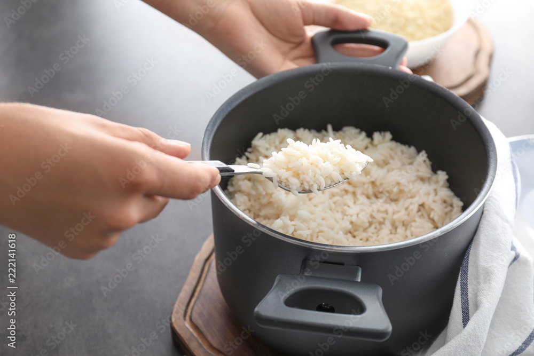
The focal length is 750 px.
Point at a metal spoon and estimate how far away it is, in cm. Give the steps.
Position in the image: (250, 170)
Endpoints: (187, 162), (347, 180)
Size in the image = √((347 − 187)² + (180 − 162)²) = 161 px
Real size ≈ 11.2 cm
Depth = focal length × real size / size in the image = 750 × 11.2 / 161 = 52.2 cm
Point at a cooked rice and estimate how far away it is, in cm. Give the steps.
Position in the image: (353, 202)
Endpoints: (228, 187), (458, 198)
Size in the image = √((458 − 228)² + (198 − 187)²) = 230 px
Real size ≈ 19.2 cm
Depth = focal length × real size / size in the image = 750 × 19.2 / 230 = 62.6 cm
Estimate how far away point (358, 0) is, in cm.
81.9
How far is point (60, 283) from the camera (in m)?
0.666
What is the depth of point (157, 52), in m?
0.918
